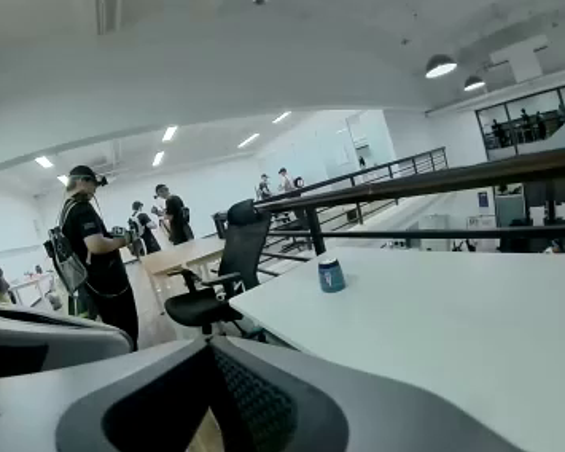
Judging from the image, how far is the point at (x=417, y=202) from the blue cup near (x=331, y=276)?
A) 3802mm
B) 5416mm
B)
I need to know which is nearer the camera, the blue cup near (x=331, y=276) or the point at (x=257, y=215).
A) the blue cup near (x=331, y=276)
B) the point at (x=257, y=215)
A)
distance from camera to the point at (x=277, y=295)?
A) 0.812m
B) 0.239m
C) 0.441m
A)
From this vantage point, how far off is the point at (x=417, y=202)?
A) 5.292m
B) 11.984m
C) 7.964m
A)
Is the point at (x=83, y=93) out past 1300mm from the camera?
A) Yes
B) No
A)
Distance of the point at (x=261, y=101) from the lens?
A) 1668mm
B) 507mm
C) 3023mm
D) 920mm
C)
